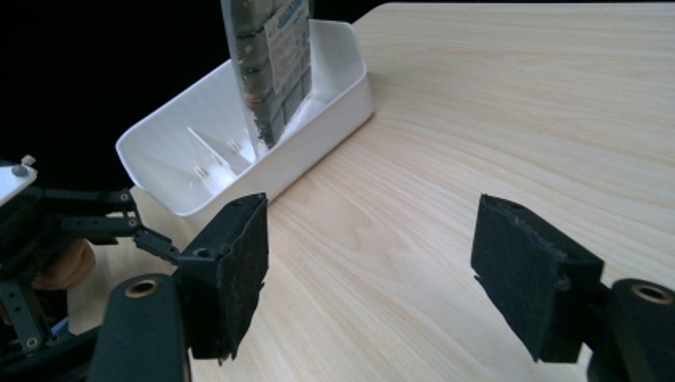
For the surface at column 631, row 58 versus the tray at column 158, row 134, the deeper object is the tray at column 158, row 134.
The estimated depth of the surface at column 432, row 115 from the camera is 335 mm.
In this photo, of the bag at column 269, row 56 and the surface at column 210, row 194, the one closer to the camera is the bag at column 269, row 56.
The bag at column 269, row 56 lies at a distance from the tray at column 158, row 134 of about 173 mm.
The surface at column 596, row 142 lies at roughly 244 mm from the camera.
